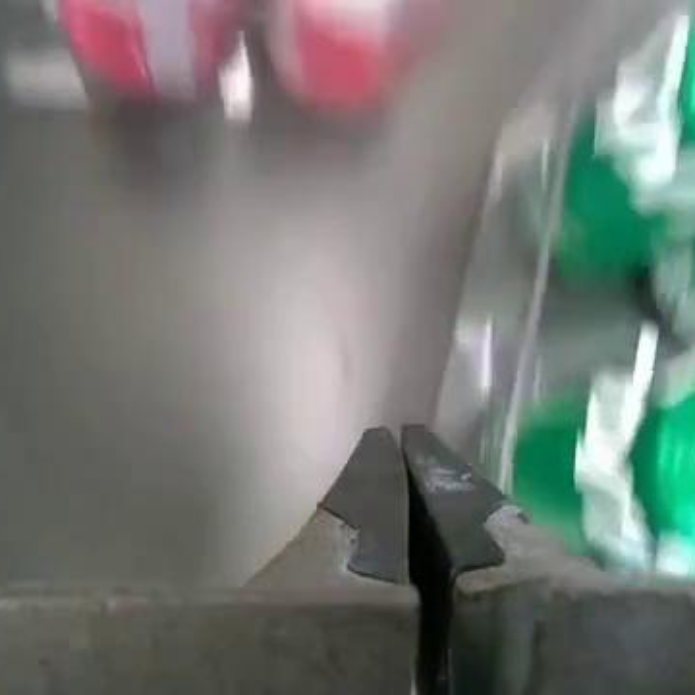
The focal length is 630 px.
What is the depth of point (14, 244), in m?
0.237
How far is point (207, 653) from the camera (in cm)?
3.5
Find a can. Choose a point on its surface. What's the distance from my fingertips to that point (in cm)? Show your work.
Where the fingertips would meet: pixel (382, 455), depth ~ 10.9 cm
Can: pixel (151, 45), depth ~ 23.4 cm
Forward = object depth - fingertip depth = 23.4 - 10.9 = 12.5 cm
Right of the fingertips ~ -7.5 cm
Down from the fingertips ~ -13.3 cm
Total distance = sqrt(forward**2 + right**2 + down**2) = sqrt(12.5**2 + (-7.5)**2 + (-13.3)**2) = 19.7 cm
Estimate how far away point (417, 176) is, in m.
0.272
